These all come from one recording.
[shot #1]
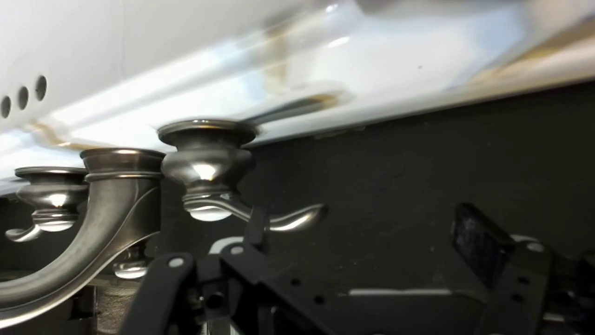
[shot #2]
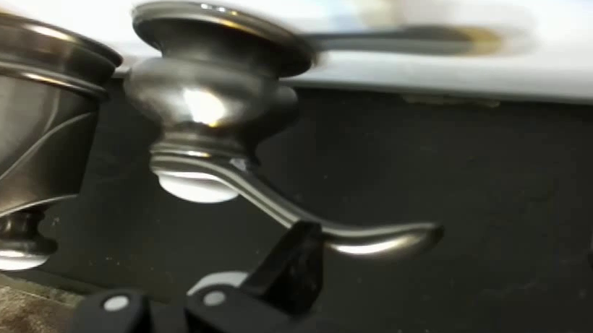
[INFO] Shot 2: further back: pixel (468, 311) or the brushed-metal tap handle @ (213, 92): pixel (468, 311)
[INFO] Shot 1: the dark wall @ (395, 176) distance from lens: 220 mm
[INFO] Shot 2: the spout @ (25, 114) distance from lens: 218 mm
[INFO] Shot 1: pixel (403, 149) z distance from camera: 219 mm
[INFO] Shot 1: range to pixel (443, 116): 208 mm
